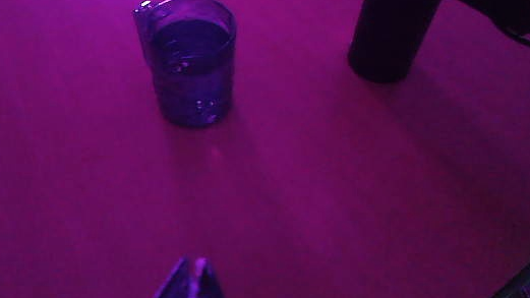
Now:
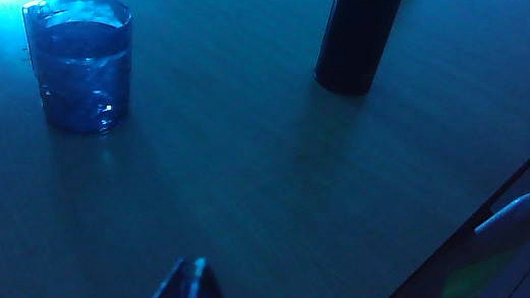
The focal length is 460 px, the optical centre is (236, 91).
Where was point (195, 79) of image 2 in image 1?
[293, 57]
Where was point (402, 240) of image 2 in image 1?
[492, 254]
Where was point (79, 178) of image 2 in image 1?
[194, 174]
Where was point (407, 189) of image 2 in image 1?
[504, 196]
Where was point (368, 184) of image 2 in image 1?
[464, 189]
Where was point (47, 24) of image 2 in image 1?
[158, 26]
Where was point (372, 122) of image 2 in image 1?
[476, 111]
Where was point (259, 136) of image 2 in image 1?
[356, 129]
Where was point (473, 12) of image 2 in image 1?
out of view
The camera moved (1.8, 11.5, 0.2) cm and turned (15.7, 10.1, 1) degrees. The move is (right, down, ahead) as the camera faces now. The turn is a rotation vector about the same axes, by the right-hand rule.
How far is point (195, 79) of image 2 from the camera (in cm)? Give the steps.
Match in image 1: (293, 57)
Lens distortion: small
With the camera's turn undone = (293, 57) rotated by (-15.7, -10.1, -1) degrees = (212, 184)
Shift in y = 184 - 79 = 105 px
Pixels from centre = 184 - 91 = 93 px
Depth = (focal length * move down - pixels from centre * move ahead) / shift = (460 * 11.5 - 93 * 0.2) / 105 = (5290 - 18.6) / 105 = 5271.4 / 105 = 50.2 cm
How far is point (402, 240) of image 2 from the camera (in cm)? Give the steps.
Match in image 1: (492, 254)
Lens distortion: small
With the camera's turn undone = (492, 254) rotated by (-15.7, -10.1, -1) degrees = (426, 389)
Shift in y = 389 - 240 = 149 px
Pixels from centre = 389 - 91 = 298 px
Depth = (focal length * move down - pixels from centre * move ahead) / shift = (460 * 11.5 - 298 * 0.2) / 149 = (5290 - 59.6) / 149 = 5230.4 / 149 = 35.1 cm
